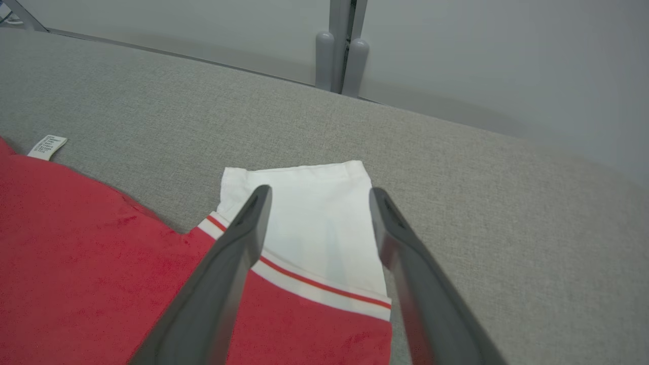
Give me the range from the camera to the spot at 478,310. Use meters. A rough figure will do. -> The camera is 0.19m from the spot at 478,310.
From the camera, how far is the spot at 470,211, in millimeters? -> 223mm or so.
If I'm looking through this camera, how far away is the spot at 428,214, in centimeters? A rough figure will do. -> 22cm or so.
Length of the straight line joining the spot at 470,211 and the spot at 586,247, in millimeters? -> Around 113mm.
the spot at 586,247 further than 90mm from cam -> yep
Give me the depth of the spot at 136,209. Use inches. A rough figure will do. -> It's roughly 8in from the lens.
